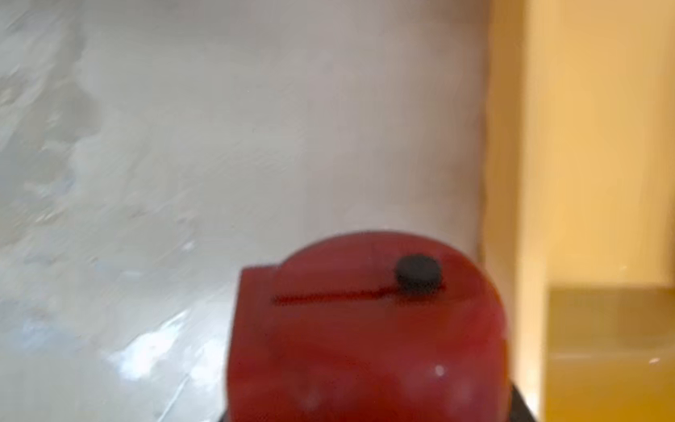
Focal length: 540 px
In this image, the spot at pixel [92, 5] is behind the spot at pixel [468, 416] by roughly 4.4 inches.
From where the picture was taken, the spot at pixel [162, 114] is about 7.4 inches away.
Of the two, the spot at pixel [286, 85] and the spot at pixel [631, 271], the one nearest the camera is the spot at pixel [286, 85].
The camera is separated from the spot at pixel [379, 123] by 7.7 inches.
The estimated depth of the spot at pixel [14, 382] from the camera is 8.2 inches.
